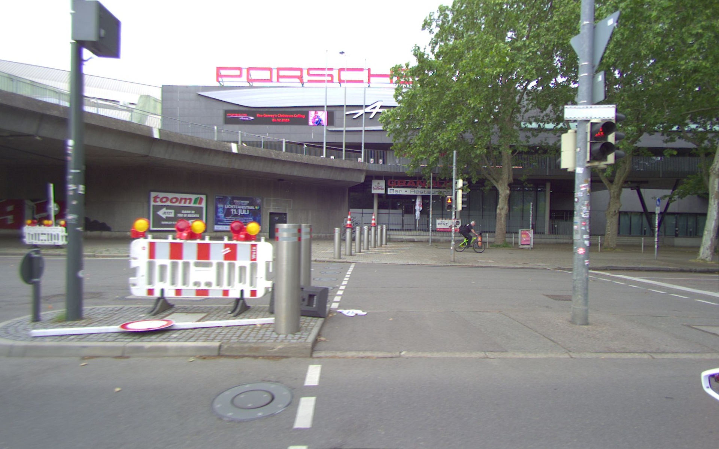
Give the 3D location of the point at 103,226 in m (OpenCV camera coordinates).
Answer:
(-17.99, -0.05, 25.66)

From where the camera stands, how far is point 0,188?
25770 millimetres

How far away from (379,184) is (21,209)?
1029 inches

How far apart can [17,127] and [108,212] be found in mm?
9432

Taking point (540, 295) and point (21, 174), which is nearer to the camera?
point (540, 295)

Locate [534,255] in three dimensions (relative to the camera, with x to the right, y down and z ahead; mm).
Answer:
(8629, 1361, 18484)

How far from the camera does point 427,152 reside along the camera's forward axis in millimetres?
25694

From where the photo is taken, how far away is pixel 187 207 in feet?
89.0

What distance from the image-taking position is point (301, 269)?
187 inches

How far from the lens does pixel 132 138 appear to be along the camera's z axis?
67.7 feet

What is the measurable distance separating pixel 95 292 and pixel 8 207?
27.5 metres

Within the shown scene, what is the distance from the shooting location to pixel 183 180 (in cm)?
2710

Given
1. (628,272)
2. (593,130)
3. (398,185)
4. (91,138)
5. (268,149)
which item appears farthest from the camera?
(398,185)

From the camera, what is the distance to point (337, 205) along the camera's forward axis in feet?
112

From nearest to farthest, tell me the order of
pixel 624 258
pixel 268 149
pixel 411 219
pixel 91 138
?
pixel 624 258, pixel 91 138, pixel 268 149, pixel 411 219

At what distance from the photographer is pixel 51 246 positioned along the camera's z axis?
16462 millimetres

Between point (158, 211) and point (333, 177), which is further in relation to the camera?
point (333, 177)

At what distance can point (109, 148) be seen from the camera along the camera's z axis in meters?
21.1

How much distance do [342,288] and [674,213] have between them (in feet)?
163

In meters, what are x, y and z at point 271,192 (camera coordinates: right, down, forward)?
(-7.55, -2.79, 30.75)

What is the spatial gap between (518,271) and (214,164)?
21027 mm

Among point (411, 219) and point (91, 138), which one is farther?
point (411, 219)

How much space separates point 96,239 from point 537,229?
30.9 m
